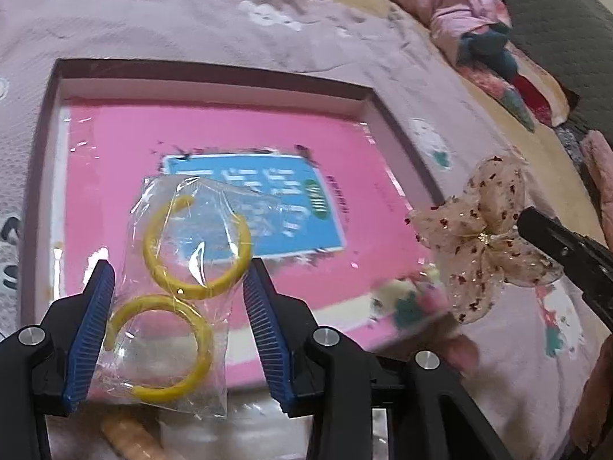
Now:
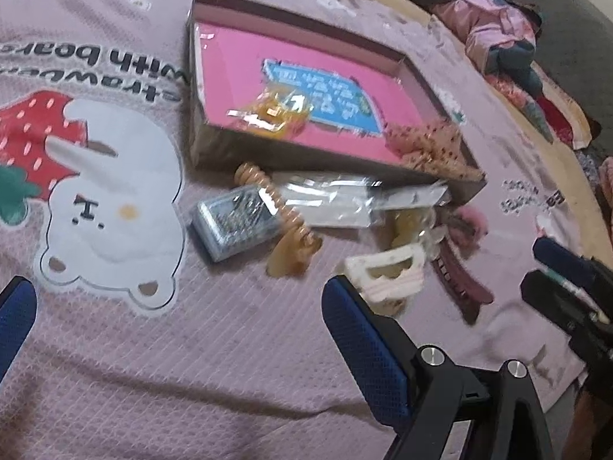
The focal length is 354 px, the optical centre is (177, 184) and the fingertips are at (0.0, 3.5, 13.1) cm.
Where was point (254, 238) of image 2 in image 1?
out of view
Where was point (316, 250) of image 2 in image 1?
out of view
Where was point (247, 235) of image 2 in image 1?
out of view
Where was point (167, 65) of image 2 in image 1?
[8, 221]
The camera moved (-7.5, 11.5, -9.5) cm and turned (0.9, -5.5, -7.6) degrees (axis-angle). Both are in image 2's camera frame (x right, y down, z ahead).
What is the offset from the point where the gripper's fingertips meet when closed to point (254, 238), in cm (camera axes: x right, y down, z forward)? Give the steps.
Same point in image 1: out of view, so can't triangulate
Depth ≈ 19.1 cm
Right of the camera = (x − centre x) × depth ÷ focal length = (254 − 177) × 19.1 ÷ 354 = 4.2 cm
Down from the camera = (y − centre y) × depth ÷ focal length = (238 − 184) × 19.1 ÷ 354 = 2.9 cm
From the fingertips = (right, down, depth) − fingertips = (4.2, 2.9, 19.1) − (0.0, 3.5, 13.1) = (4.2, -0.6, 6.0) cm
Would the fingertips close on that exact spot? no
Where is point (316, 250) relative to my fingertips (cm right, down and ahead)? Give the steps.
Same point in image 1: out of view, so can't triangulate
Depth ≈ 19.3 cm
Right of the camera ≈ 8.1 cm
Down from the camera ≈ 3.9 cm
From the fingertips = (right, down, depth) − fingertips = (8.1, 3.9, 19.3) − (0.0, 3.5, 13.1) = (8.1, 0.4, 6.2) cm
Would the fingertips close on that exact spot? no
